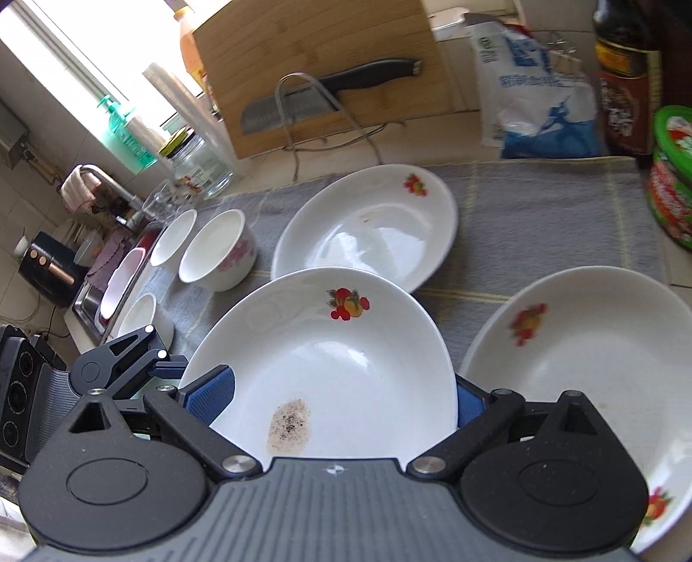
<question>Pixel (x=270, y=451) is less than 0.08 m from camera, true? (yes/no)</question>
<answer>No</answer>
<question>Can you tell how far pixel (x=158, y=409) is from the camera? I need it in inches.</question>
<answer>3.0 in</answer>
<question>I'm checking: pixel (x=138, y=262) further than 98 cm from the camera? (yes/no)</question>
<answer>No</answer>
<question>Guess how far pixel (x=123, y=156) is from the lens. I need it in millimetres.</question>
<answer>788 mm</answer>
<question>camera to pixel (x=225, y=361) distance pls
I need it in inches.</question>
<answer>7.3 in</answer>
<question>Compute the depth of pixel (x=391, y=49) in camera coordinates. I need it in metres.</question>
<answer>0.257 m</answer>
